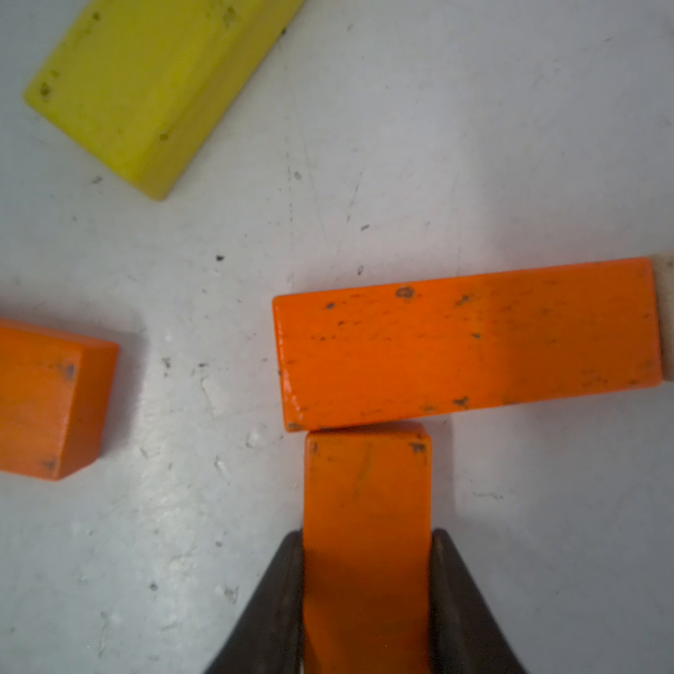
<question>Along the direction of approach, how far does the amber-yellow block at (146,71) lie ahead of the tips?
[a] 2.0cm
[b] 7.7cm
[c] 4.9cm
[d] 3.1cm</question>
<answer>d</answer>
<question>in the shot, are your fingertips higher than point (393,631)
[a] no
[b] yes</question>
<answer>b</answer>
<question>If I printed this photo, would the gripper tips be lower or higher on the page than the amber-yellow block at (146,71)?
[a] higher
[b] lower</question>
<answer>b</answer>
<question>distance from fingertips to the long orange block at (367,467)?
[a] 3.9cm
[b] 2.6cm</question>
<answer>b</answer>
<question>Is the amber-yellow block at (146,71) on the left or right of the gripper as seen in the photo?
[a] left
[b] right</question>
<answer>a</answer>
